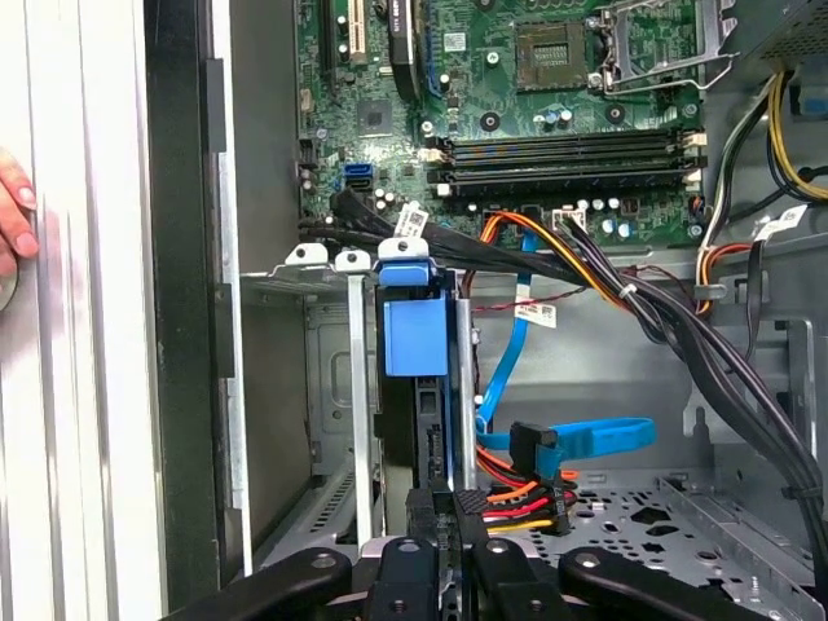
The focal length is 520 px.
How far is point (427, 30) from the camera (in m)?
0.299
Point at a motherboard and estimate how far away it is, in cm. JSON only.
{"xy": [470, 109], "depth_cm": 31.5}
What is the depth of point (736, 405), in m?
0.202
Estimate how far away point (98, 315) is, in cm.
35.7
